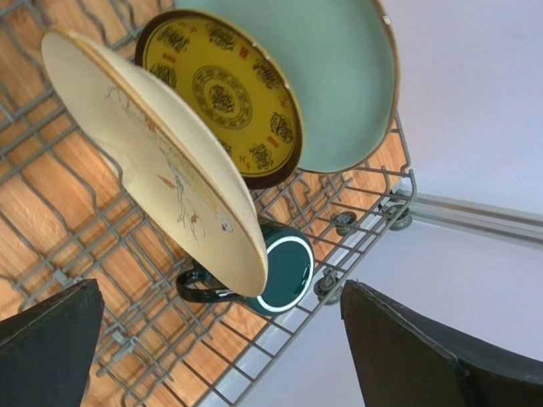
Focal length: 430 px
- side offset from the jaws to the dish rack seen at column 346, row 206: right by 14cm
- the dark green mug distance from fingertips: 22cm
- the small yellow-patterned plate seen at column 201, row 55 fingertip range: 21cm
- gripper lateral delta to the pale green plate seen at column 325, row 37: right by 6cm
